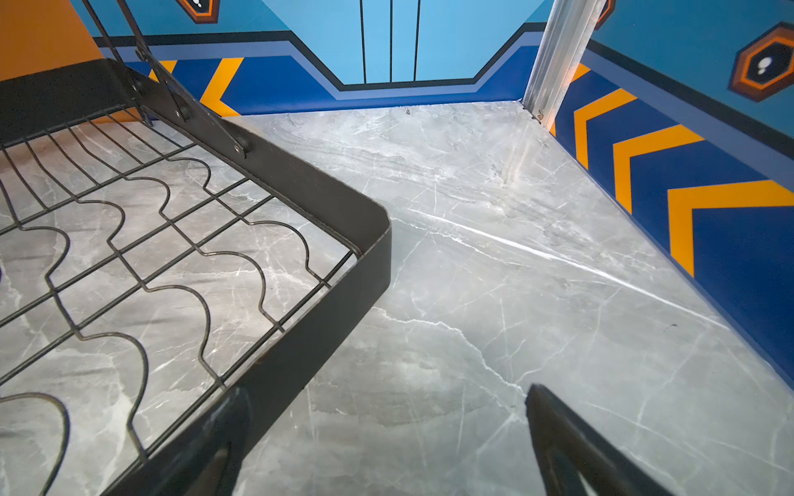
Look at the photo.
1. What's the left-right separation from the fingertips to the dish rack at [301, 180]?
About 6.2 cm to the left, I think.
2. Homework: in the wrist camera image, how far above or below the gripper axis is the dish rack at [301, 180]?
Around 3.8 cm up, I think.
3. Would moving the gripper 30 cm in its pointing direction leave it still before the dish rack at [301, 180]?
no
